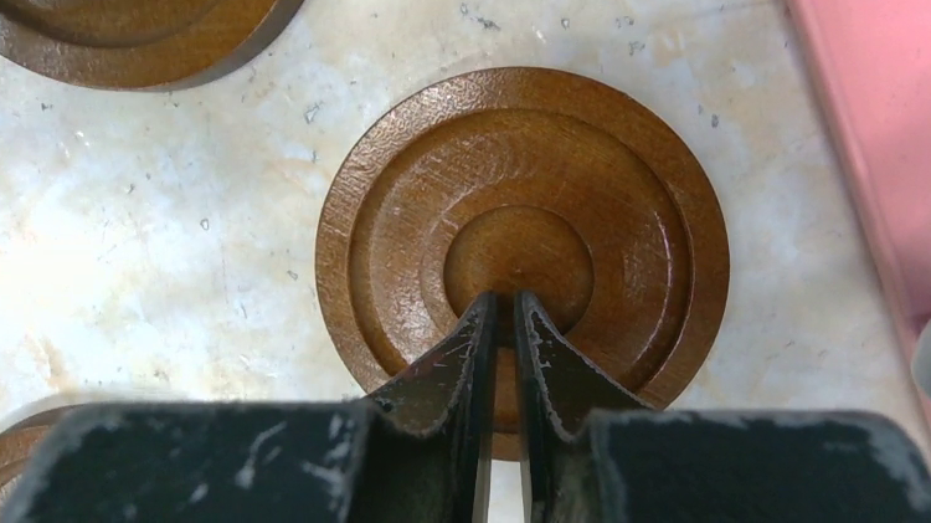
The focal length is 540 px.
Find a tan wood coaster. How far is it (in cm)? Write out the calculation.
Pixel: (518, 184)
Edges: (321, 222), (726, 244)
Size in pixels = sqrt((726 - 321)**2 + (244 - 222)**2) = 406 px
True size ~ 10.8 cm
Depth = focal length * true size / size in pixels = 540 * 10.8 / 406 = 14.4 cm
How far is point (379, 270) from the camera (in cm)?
14.8
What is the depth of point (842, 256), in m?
0.148
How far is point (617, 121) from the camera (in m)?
0.134
